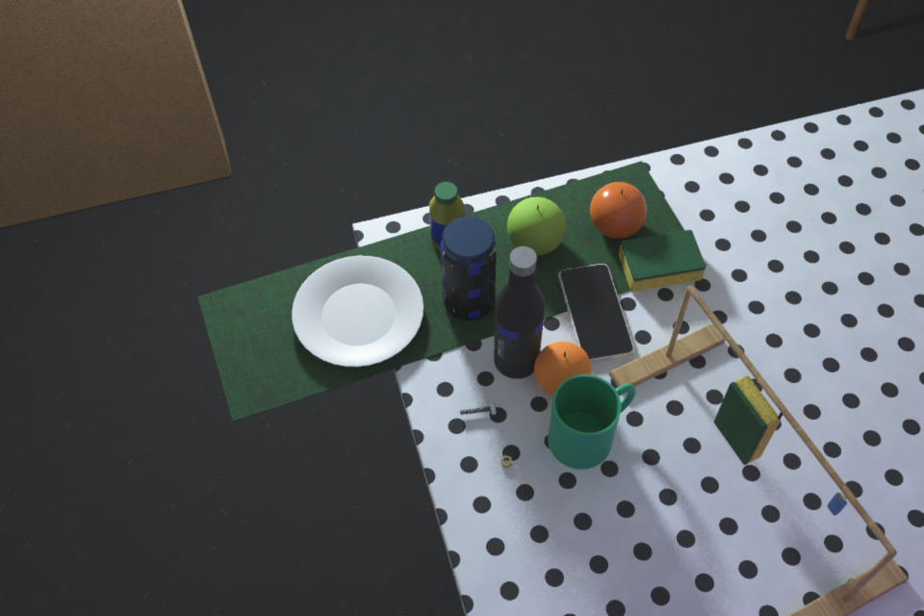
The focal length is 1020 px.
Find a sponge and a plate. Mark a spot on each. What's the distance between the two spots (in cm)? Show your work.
Sponge: pixel (661, 260), depth: about 138.1 cm
Plate: pixel (357, 311), depth: about 137.6 cm
Offset in the image plane: about 41.8 cm
Depth offset = 138.1 - 137.6 = 0.5 cm
Distance = sqrt(offset in the image plane^2 + depth offset^2) = sqrt(41.8^2 + 0.5^2) = 41.8 cm
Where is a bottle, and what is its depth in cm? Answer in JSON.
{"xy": [444, 211], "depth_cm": 136.1}
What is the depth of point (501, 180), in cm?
255.9
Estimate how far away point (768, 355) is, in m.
1.34
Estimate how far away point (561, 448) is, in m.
1.23
